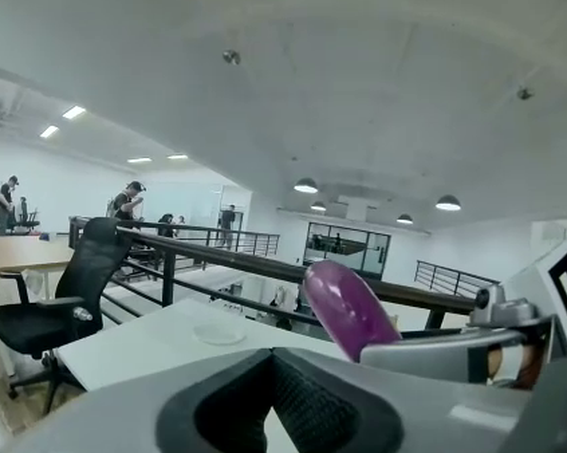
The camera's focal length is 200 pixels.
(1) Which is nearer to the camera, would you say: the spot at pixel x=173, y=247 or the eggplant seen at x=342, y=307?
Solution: the eggplant seen at x=342, y=307
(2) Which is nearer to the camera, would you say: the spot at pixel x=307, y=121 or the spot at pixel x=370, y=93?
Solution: the spot at pixel x=370, y=93
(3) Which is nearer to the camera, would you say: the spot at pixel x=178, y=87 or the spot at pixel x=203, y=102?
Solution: the spot at pixel x=178, y=87
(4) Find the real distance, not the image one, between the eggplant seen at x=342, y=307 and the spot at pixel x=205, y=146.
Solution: ~3.92 m
